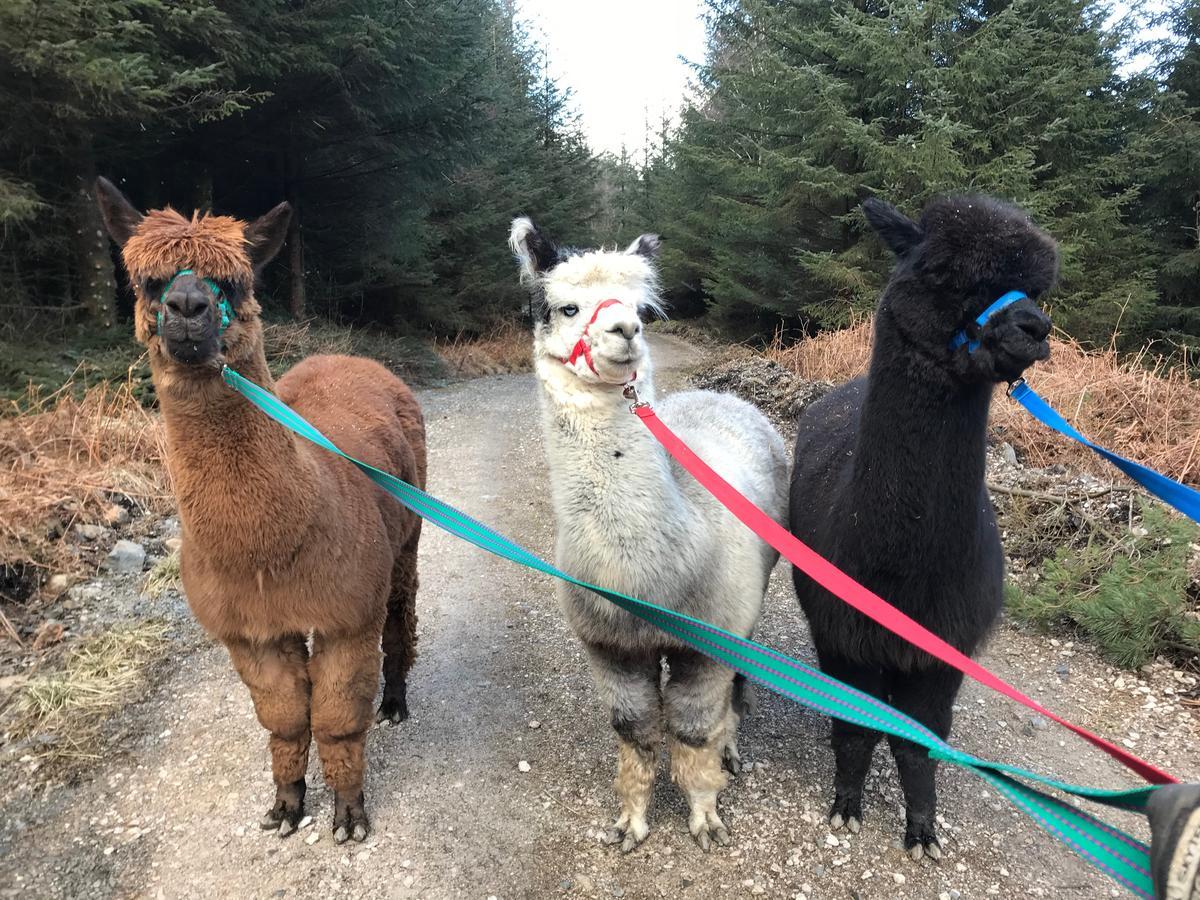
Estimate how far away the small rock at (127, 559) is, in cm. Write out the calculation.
Endpoints: (106, 557), (146, 557)
Physical span ≈ 25.7 cm
Span in the image = 146 - 106 = 40 px
Focal length ≈ 710 px
Distance from the camera = focal length · physical span / span in the image = 710 · 25.7 / 40 = 456.2 cm
